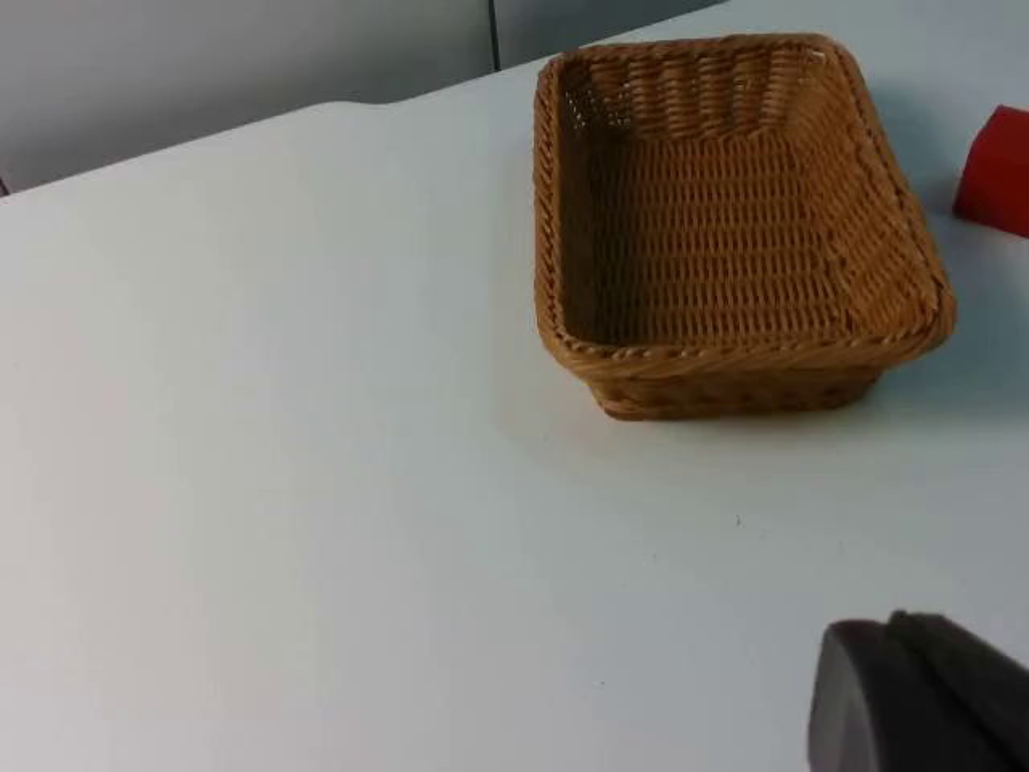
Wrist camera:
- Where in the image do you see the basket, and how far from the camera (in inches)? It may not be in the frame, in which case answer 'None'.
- (732, 224), 24 inches
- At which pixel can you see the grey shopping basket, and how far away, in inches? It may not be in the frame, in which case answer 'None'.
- None
